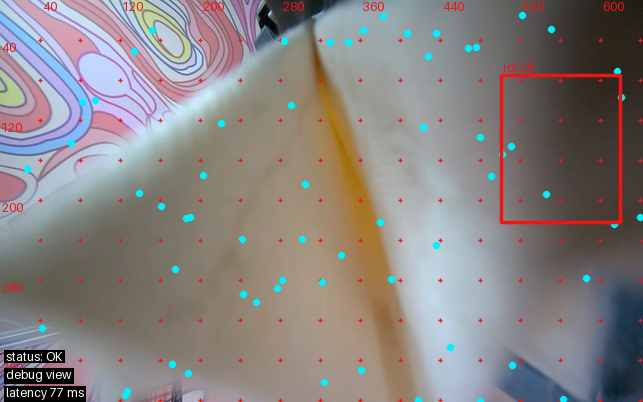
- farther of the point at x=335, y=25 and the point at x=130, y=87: The point at x=130, y=87
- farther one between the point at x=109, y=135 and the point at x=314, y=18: The point at x=109, y=135
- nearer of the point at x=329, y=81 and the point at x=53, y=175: The point at x=329, y=81
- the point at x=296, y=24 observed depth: 2.6 inches
